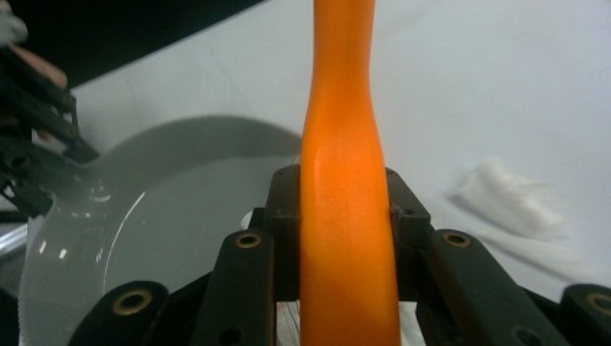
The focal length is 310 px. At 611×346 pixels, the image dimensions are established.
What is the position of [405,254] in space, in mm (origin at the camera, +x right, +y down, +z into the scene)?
(25, 20, 77)

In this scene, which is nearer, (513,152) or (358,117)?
(358,117)

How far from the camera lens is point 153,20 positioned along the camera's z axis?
1.169 feet

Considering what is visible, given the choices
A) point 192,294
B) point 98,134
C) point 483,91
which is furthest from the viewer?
point 98,134

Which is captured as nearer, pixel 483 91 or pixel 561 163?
pixel 561 163

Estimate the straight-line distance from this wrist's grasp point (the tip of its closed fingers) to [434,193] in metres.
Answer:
0.098

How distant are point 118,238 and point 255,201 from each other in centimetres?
9.8

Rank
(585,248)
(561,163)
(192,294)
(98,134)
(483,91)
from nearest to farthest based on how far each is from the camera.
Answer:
(192,294) → (585,248) → (561,163) → (483,91) → (98,134)

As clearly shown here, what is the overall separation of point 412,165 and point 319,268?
0.143 metres

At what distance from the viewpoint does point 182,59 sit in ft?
1.056

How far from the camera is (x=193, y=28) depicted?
352 millimetres

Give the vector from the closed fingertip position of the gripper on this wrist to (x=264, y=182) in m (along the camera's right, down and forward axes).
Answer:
(-0.036, 0.000, 0.101)

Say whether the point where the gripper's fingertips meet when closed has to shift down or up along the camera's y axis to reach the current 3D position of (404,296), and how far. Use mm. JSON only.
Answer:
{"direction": "down", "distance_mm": 25}

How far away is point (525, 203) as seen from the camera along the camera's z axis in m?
0.166

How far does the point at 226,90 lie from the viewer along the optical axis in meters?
0.279

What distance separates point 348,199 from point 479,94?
0.617 feet

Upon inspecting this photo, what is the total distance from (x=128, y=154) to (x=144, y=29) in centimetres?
18.7

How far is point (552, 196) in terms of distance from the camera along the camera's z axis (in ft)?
0.549

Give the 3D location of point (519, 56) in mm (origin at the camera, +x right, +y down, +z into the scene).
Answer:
(158, -85, 229)

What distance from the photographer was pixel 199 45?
1.082ft

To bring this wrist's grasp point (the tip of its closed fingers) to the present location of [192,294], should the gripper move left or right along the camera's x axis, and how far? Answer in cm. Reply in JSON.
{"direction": "left", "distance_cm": 3.3}

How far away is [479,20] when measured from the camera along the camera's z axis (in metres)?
0.261

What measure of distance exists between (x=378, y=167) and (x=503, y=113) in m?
0.167

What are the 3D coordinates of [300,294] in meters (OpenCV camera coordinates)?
(-0.001, 0.029, 0.075)

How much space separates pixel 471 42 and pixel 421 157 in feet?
0.399

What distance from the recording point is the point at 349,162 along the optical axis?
84 mm

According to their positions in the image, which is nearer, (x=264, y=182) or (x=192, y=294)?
(x=192, y=294)
